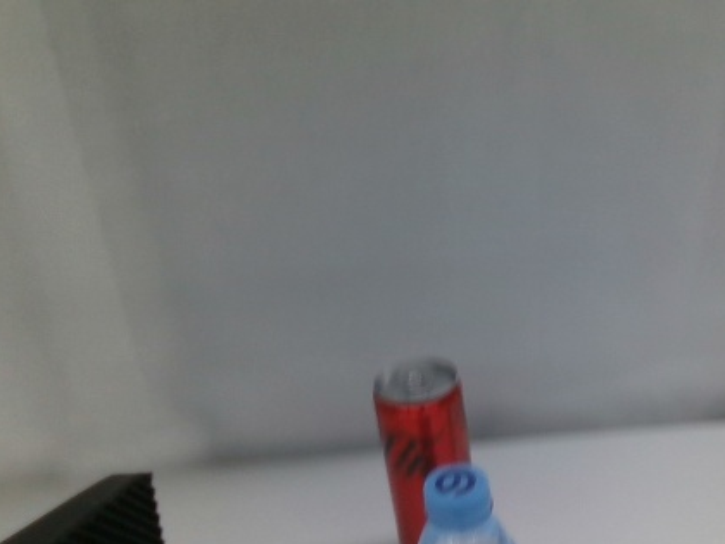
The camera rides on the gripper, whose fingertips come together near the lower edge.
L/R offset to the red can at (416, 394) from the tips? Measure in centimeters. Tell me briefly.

3.4 cm left to line up with the red can.

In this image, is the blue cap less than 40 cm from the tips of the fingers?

Yes.

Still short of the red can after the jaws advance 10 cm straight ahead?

Yes.

